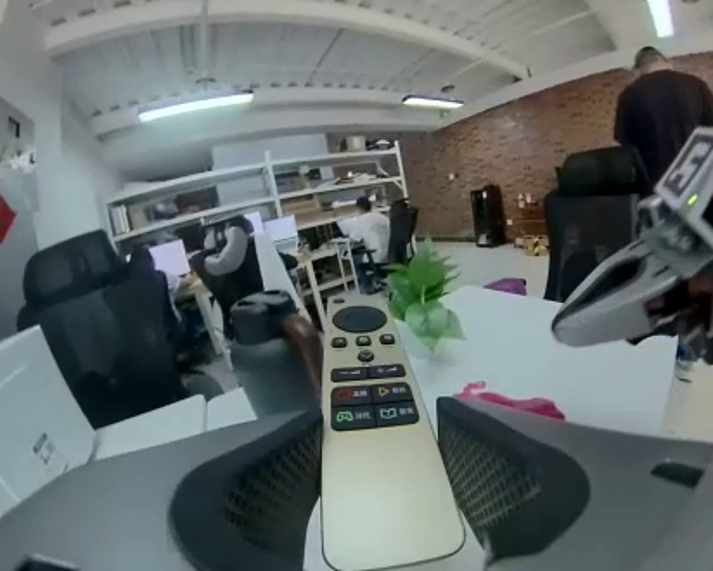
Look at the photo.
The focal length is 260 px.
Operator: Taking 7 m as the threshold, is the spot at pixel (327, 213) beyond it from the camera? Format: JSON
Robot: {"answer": false}
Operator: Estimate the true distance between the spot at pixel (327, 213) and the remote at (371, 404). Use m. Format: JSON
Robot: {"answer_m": 3.27}
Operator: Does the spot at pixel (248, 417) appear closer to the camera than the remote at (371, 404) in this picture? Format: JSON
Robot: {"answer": false}
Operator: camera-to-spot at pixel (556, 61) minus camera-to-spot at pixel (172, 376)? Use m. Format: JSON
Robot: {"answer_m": 1.64}
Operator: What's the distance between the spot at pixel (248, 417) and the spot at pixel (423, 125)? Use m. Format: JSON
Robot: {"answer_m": 5.20}
